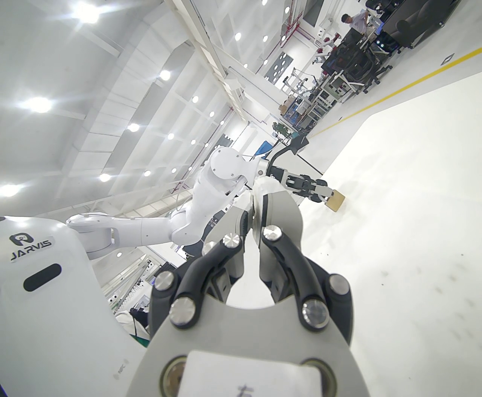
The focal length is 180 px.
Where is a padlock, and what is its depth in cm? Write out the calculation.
Location: (336, 201)
Endpoints: (329, 208), (340, 193)
Span in pixels = sqrt((340 - 329)**2 + (208 - 193)**2) = 19 px
Real span ~ 4.4 cm
Distance = focal length * real span / span in pixels = 180 * 4.4 / 19 = 41.7 cm
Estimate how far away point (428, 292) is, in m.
0.16
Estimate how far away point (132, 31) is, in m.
3.06
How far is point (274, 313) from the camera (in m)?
0.06
